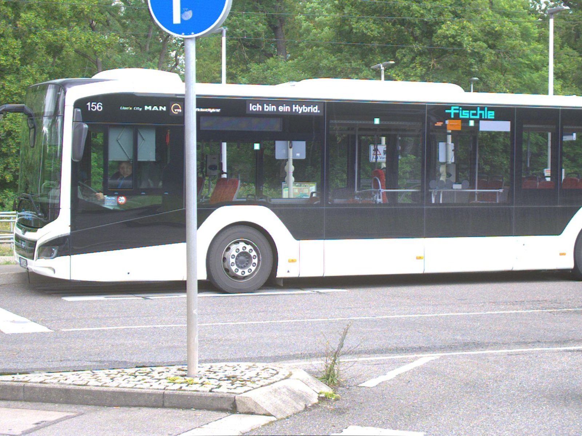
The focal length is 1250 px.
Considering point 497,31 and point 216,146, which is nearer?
point 216,146

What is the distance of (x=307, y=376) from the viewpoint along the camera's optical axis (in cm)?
899

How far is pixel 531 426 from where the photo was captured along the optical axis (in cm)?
797

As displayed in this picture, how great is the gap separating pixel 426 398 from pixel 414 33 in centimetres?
3882

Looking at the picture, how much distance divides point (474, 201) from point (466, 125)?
10.5ft

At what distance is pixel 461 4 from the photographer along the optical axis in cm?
4495

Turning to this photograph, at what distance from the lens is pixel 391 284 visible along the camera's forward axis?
18.8m

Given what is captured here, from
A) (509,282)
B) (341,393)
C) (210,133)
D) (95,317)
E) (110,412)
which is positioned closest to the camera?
(110,412)

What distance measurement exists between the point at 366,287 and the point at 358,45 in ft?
100

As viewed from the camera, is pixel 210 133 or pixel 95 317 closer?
pixel 95 317

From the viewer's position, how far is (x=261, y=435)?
763 centimetres

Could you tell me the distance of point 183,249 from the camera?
54.8 ft

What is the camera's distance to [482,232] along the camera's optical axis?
18.6 meters

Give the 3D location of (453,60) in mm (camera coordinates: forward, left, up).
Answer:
(47941, -6258, 6027)

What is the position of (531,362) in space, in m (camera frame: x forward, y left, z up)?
(10.65, -2.05, -1.23)

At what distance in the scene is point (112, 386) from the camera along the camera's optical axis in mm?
8493

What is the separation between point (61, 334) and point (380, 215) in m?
6.54

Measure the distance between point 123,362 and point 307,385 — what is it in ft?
8.37

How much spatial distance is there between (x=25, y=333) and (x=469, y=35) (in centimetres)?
3343

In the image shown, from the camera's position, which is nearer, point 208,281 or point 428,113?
point 208,281

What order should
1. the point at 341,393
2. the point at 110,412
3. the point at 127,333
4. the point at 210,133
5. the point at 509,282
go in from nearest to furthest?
1. the point at 110,412
2. the point at 341,393
3. the point at 127,333
4. the point at 210,133
5. the point at 509,282

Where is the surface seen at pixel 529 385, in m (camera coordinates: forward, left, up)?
(9.48, -1.81, -1.27)

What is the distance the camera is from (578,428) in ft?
26.2
